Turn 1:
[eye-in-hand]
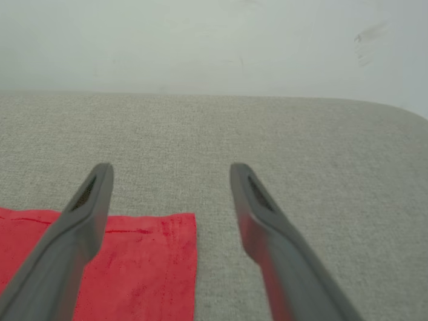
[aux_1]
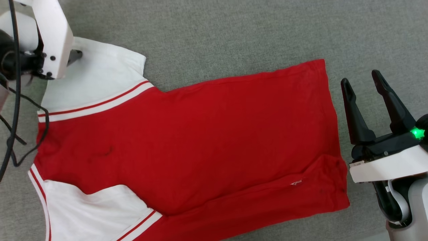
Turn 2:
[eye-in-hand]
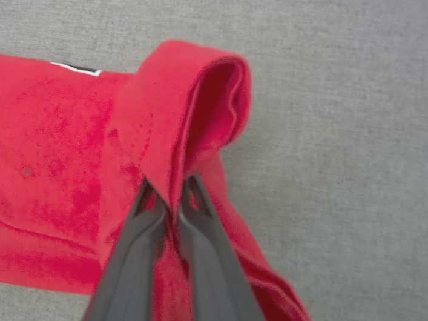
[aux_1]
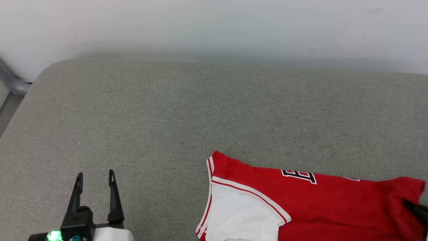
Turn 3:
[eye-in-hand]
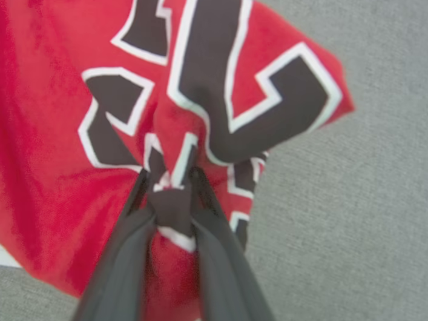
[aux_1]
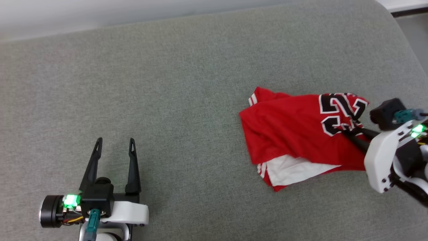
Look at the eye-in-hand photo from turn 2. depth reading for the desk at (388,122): 0.174 m
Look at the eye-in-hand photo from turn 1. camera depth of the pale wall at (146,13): 0.472 m
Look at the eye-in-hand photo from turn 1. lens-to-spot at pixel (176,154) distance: 0.267 m
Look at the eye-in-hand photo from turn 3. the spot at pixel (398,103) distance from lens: 0.221 m
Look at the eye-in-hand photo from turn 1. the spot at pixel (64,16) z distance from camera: 0.464 m
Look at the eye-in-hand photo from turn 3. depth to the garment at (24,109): 0.104 m
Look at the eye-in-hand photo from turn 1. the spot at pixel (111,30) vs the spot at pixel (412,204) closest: the spot at pixel (412,204)
